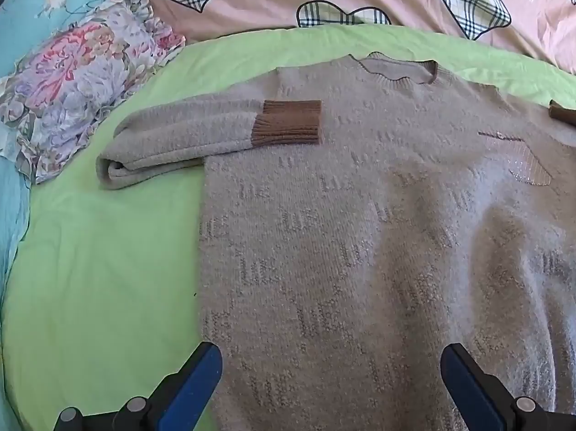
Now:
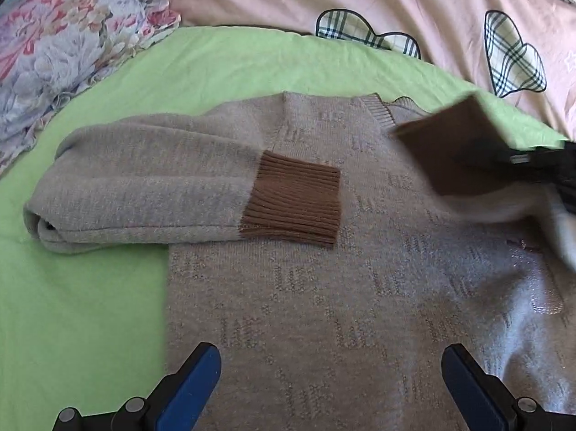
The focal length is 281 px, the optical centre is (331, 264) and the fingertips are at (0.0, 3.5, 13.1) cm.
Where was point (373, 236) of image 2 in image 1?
[351, 135]
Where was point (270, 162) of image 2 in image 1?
[270, 105]
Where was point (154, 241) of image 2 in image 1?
[194, 155]
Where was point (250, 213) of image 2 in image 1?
[257, 129]
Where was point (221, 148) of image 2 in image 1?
[235, 104]
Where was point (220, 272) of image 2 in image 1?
[240, 164]
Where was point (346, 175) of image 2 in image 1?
[329, 107]
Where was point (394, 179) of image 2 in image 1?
[368, 103]
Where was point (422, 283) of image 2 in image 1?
[392, 155]
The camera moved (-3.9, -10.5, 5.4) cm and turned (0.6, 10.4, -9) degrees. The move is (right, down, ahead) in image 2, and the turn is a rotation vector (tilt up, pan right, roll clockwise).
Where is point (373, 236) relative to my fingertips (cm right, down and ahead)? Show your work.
Same point in image 1: (351, 135)
Lens distortion: too large to triangulate
Depth by eye ≈ 20.6 cm
Right of the camera = (x − centre x) × depth / focal length = (373 − 331) × 20.6 / 281 = 3.1 cm
Down from the camera = (y − centre y) × depth / focal length = (236 − 264) × 20.6 / 281 = -2.1 cm
From the fingertips = (right, down, depth) − fingertips = (3.1, -2.1, 20.6) − (0.0, 3.5, 13.1) = (3.1, -5.6, 7.5) cm
Between the fingers? no
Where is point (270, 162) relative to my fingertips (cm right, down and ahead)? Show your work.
Same point in image 1: (270, 105)
Lens distortion: too large to triangulate
Depth by eye ≈ 20.3 cm
Right of the camera ≈ -4.7 cm
Down from the camera ≈ -7.9 cm
From the fingertips = (right, down, depth) − fingertips = (-4.7, -7.9, 20.3) − (0.0, 3.5, 13.1) = (-4.7, -11.4, 7.2) cm
Between the fingers? no
